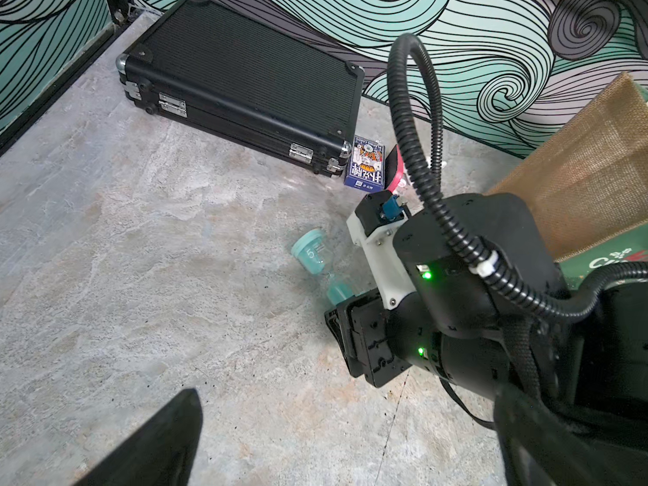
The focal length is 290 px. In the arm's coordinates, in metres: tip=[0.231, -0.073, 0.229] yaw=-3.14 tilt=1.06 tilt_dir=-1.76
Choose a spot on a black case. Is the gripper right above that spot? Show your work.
Black case: pixel (211, 70)
Where the gripper would land: (267, 416)
Gap right in the image ≈ -0.130 m
Gap up in the image ≈ 0.359 m
Image right, in the arm's axes = (cos(yaw), sin(yaw)) = (cos(-3.14), sin(-3.14)) = (-1.000, -0.002)
Image up, in the arm's axes = (-sin(yaw), cos(yaw)) = (0.002, -1.000)
Move = gap right × image right + gap up × image up = -0.130 × (-1.000, -0.002) + 0.359 × (0.002, -1.000) = (0.131, -0.359) m
New position = tip + move = (0.231, -0.073) + (0.131, -0.359) = (0.362, -0.432) m
Distance to move = √(0.131² + (-0.359)²) = 0.382 m
Lined up (within 0.02 m)? 0.382 ≥ 0.02, so no
